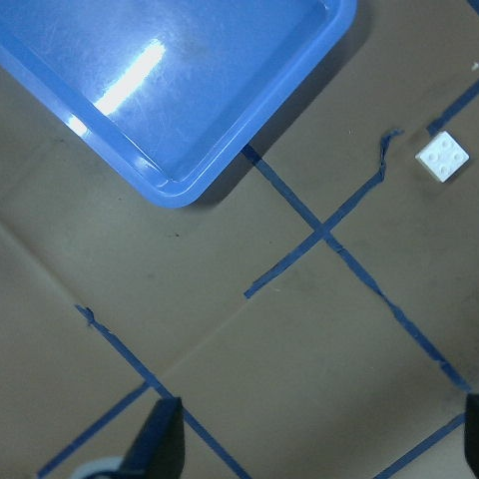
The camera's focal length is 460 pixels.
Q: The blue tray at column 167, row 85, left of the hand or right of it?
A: left
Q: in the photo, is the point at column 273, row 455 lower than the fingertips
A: yes
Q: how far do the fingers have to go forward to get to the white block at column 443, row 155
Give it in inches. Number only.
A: 10.5
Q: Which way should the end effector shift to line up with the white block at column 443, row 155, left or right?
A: right
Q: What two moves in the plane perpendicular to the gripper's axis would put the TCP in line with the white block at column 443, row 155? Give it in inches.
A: right 5.0, then up 4.1
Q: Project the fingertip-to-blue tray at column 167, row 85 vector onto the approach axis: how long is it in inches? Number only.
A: 11.9
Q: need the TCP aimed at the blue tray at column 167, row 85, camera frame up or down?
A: up
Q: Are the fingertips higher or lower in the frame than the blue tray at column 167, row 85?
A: lower
